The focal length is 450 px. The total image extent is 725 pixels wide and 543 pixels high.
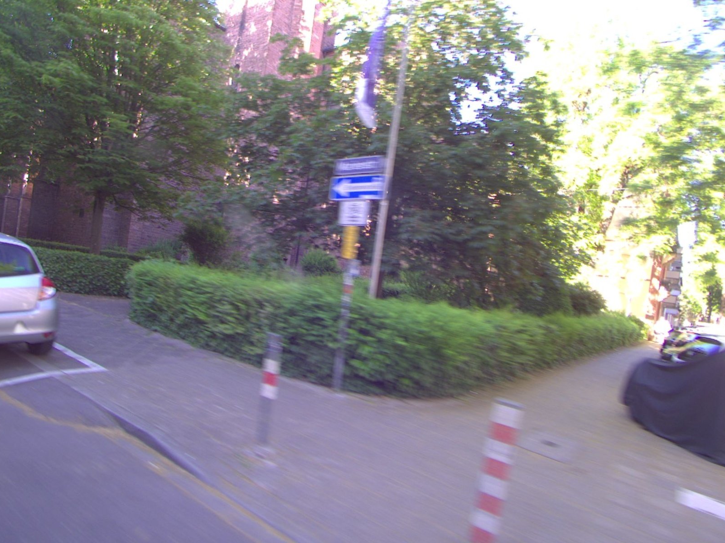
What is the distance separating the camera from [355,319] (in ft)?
18.6

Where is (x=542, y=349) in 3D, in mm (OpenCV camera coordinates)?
(4025, 1681, 10092)

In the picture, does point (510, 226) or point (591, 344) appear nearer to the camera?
point (510, 226)

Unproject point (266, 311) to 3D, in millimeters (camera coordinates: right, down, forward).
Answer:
(-1389, 556, 6386)

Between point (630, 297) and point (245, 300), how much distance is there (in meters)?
38.1

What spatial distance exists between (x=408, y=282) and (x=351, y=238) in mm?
12915

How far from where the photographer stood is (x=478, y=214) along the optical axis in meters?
11.0

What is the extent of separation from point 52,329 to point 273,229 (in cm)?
569

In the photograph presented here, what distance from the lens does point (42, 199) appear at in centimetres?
3013

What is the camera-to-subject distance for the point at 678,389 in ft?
19.9

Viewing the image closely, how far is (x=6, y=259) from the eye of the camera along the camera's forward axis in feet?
19.8

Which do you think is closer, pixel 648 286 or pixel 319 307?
pixel 319 307

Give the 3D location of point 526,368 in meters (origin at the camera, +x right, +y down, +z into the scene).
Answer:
(3.42, 1.94, 9.41)

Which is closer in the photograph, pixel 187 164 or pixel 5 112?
pixel 5 112

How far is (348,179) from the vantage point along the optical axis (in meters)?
5.76

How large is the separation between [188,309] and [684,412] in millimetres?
7337

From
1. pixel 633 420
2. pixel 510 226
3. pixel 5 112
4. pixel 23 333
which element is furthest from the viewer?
pixel 5 112

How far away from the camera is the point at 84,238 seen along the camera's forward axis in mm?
27622

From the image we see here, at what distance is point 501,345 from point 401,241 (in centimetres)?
342

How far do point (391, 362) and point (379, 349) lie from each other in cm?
22

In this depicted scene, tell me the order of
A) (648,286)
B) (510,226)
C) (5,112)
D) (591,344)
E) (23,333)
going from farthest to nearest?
(648,286)
(591,344)
(5,112)
(510,226)
(23,333)

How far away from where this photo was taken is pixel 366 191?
219 inches

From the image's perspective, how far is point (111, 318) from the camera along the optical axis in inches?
356
